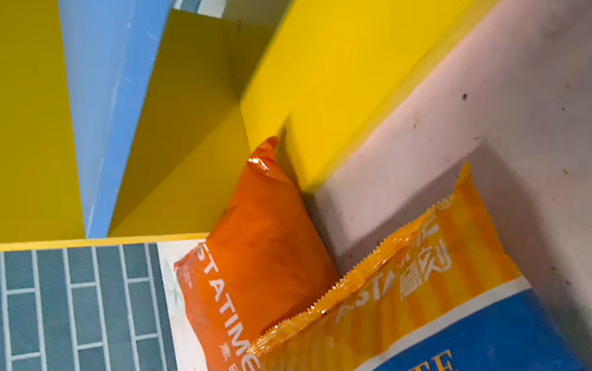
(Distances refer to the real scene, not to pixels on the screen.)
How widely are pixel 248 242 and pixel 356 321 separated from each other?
11.6cm

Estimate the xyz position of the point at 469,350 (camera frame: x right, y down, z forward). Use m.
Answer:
(0.063, 0.056, 0.157)

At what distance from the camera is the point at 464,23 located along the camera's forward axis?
8.61 inches

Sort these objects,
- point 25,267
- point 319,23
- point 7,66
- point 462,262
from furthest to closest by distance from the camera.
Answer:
point 25,267 → point 7,66 → point 319,23 → point 462,262

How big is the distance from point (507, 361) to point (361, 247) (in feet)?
0.485

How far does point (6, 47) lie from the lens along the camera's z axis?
0.356m

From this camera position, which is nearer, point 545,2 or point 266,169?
point 545,2

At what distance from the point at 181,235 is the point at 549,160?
25.4cm

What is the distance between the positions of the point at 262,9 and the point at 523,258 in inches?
10.92

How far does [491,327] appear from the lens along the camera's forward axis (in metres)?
0.156

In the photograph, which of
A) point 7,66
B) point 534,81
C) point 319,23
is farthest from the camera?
point 7,66

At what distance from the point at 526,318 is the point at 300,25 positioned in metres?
0.244

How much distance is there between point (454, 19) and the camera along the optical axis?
217 mm

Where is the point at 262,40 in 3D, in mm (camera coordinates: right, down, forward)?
(-24, -103, 386)

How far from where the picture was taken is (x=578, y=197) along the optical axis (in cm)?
17.3

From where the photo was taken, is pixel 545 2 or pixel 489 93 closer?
pixel 545 2

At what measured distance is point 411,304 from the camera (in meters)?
0.180

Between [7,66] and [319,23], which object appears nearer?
[319,23]

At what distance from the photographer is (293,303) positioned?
285mm

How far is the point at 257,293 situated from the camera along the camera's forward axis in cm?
29.5

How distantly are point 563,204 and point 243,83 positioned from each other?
11.57 inches

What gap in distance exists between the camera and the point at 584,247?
16.9 cm

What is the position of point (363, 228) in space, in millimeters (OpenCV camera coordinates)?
(44, 27, 291)
